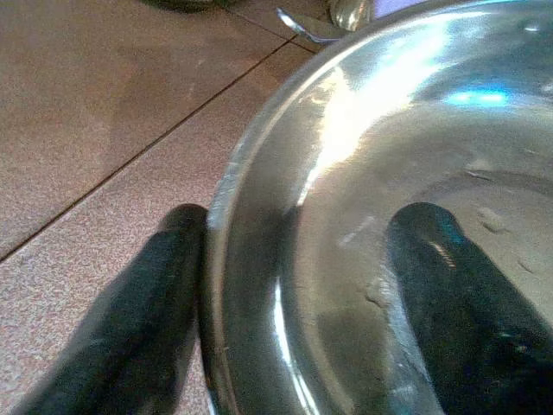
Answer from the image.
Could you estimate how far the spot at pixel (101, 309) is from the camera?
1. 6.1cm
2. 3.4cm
1. 6.1cm
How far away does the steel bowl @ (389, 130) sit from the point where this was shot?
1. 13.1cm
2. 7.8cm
1. 13.1cm
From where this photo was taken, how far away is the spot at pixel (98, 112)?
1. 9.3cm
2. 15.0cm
2. 15.0cm
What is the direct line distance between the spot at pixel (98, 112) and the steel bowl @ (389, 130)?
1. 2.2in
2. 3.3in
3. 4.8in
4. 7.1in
3. 4.8in
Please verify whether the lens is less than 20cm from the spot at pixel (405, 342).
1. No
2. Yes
2. Yes
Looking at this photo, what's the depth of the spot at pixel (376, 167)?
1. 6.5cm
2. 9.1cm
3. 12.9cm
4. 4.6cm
3. 12.9cm
